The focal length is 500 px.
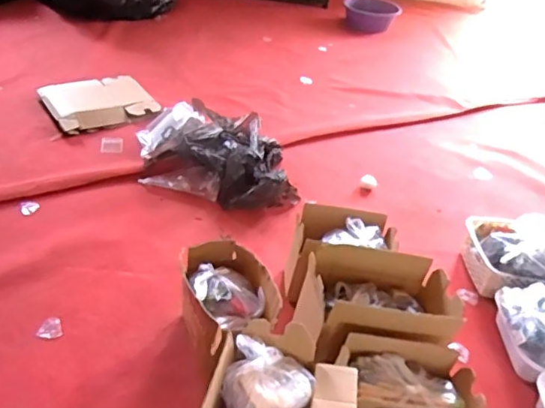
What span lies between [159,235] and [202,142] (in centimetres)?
33.6

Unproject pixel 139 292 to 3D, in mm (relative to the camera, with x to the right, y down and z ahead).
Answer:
(-290, 189, 1086)

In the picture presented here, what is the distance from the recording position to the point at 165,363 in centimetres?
96.8

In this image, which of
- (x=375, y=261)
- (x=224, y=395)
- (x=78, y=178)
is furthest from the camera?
(x=78, y=178)

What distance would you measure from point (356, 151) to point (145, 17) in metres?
1.430

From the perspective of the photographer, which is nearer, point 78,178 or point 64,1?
point 78,178

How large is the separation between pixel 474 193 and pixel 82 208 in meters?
1.185

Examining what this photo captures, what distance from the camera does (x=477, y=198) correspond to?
1.640 meters

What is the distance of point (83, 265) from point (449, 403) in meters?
0.753

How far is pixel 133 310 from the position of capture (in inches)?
41.25

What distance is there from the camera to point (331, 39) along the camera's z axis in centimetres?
272.6

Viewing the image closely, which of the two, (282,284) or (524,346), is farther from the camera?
(282,284)

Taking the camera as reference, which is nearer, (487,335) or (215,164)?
(487,335)

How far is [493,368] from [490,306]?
146 mm

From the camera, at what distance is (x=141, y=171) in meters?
1.392

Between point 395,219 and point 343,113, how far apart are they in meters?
0.618

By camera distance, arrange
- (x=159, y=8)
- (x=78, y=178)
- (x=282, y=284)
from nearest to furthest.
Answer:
(x=282, y=284) → (x=78, y=178) → (x=159, y=8)

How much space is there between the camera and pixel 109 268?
1112 mm

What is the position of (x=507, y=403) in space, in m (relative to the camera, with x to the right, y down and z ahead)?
(0.453, 0.384, 1.087)

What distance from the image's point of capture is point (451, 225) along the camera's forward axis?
151.3cm

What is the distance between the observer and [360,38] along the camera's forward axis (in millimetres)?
2760

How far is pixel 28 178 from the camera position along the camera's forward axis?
4.178 ft

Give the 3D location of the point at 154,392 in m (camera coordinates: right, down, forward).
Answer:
(-0.217, 0.340, 0.931)
